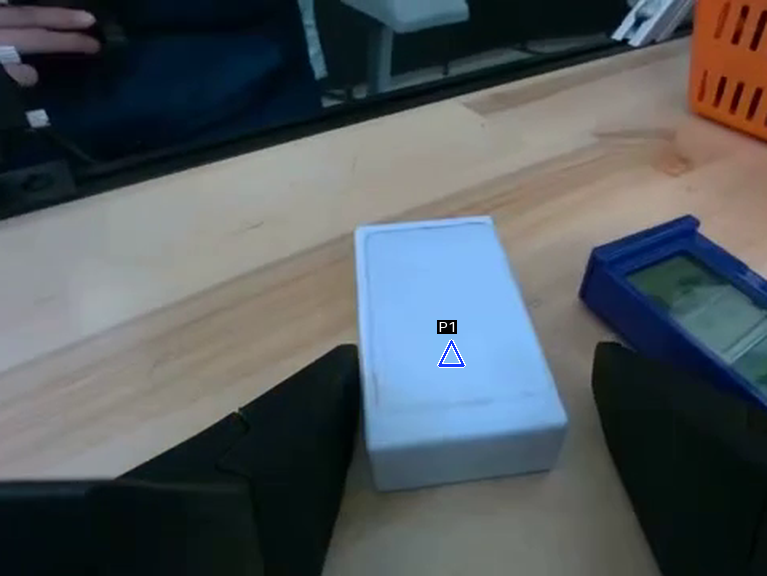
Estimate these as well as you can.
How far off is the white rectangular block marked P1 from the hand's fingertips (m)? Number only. 0.016
